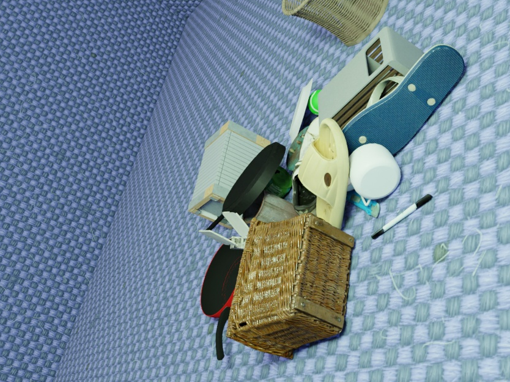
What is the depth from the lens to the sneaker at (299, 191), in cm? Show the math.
Edge pixels: (311, 122), (308, 213)
Actual size parallel to the image plane ≈ 19.7 cm
Size in the image = √((311 - 308)² + (213 - 122)²) = 91 px
Focal length ≈ 560 px
Distance = focal length · actual size / size in the image = 560 · 19.7 / 91 = 121.2 cm
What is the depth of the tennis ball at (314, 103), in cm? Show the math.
Edge pixels: (317, 89), (314, 114)
Actual size parallel to the image plane ≈ 6.3 cm
Size in the image = √((317 - 314)² + (114 - 89)²) = 25 px
Distance = focal length · actual size / size in the image = 560 · 6.3 / 25 = 141.1 cm
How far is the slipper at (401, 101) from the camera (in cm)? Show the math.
Edge pixels: (453, 47), (350, 151)
Actual size parallel to the image plane ≈ 28.2 cm
Size in the image = √((453 - 350)² + (151 - 47)²) = 146 px
Distance = focal length · actual size / size in the image = 560 · 28.2 / 146 = 108.2 cm
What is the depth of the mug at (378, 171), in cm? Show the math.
Edge pixels: (375, 143), (375, 199)
Actual size parallel to the image plane ≈ 10.8 cm
Size in the image = 199 - 143 = 56 px
Distance = focal length · actual size / size in the image = 560 · 10.8 / 56 = 108.0 cm
